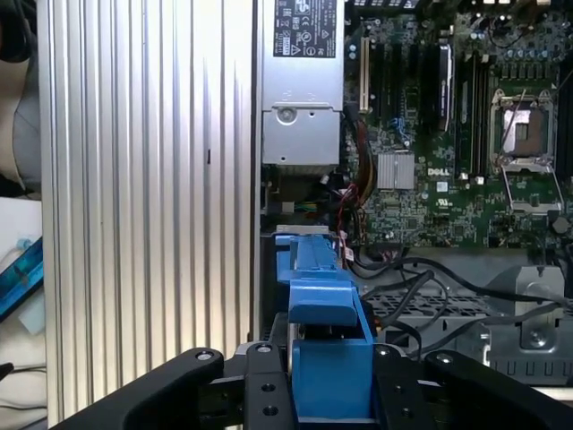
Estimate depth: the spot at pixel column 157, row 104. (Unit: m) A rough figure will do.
Roughly 0.45 m.
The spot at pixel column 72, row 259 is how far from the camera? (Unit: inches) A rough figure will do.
Roughly 18 in.
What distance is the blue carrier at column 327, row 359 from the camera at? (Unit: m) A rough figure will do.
Maybe 0.10 m.
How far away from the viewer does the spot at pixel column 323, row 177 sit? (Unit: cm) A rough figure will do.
Somewhere near 42 cm.
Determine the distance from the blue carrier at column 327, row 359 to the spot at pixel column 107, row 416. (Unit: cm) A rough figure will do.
Around 6 cm, point to point.
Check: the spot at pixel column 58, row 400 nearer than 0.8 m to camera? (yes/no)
yes
